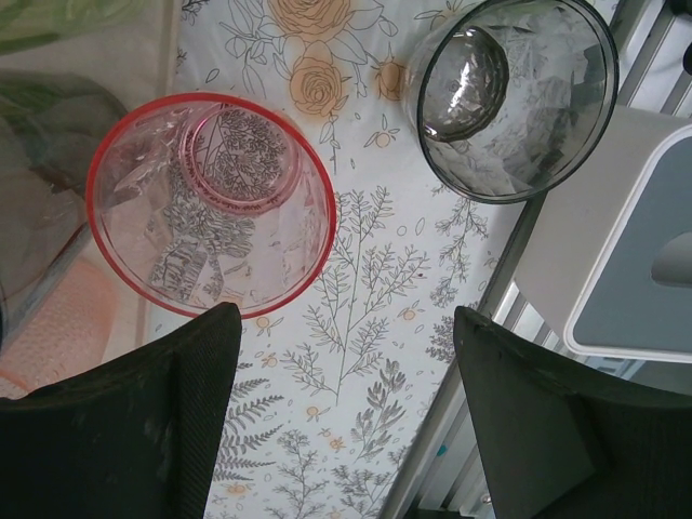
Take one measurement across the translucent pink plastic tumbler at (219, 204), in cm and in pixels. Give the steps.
Real size: about 8.1 cm
Edges: (86, 202), (334, 207)
Size in the image = sqrt((334 - 86)^2 + (207 - 202)^2) = 248 px
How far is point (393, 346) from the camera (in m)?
0.296
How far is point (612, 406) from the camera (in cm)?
6.0
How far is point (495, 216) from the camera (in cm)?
25.6
